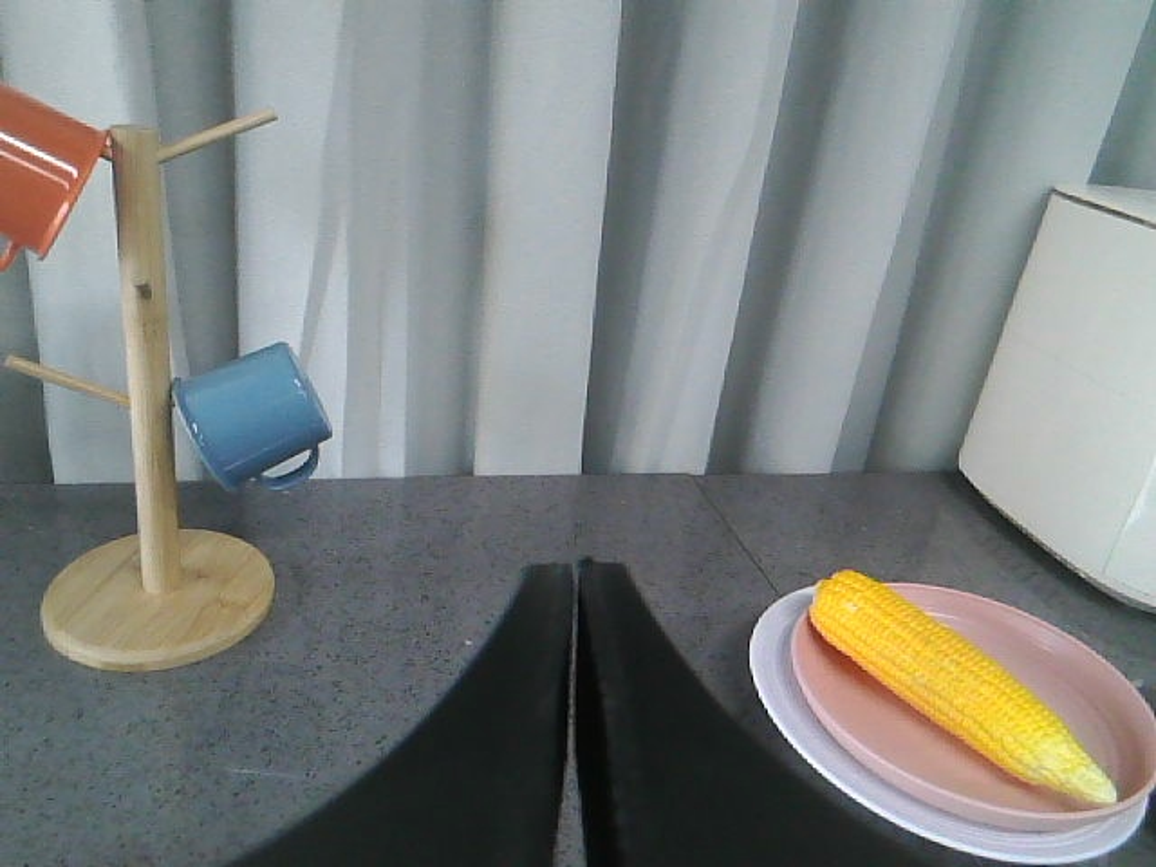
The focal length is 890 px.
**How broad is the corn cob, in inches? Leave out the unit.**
1.9

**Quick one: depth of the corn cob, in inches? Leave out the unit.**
19.7

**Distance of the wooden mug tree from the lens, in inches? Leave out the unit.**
21.1

